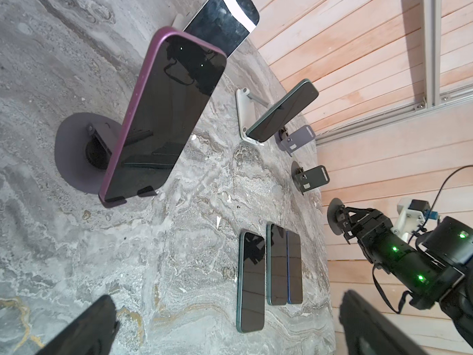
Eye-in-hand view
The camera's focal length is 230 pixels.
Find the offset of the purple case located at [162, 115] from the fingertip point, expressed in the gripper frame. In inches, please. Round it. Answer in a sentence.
The TCP reaches the purple case located at [162, 115] after a tool-frame translation of 2 inches to the left, 2 inches up and 5 inches forward.

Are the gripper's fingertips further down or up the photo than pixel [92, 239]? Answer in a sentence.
The gripper's fingertips are further down in the photo.

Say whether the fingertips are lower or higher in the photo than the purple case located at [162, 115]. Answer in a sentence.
In the photo, the fingertips appear lower than the purple case located at [162, 115].

